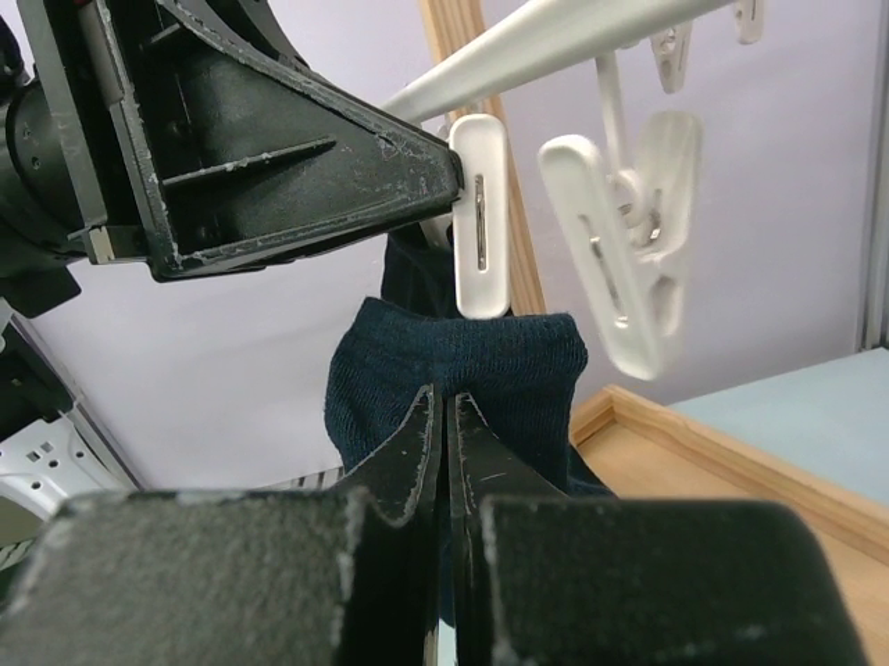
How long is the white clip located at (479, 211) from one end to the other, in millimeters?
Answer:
51 mm
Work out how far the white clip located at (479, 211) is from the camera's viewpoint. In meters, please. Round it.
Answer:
0.14 m
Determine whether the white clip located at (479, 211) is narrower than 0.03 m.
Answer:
yes
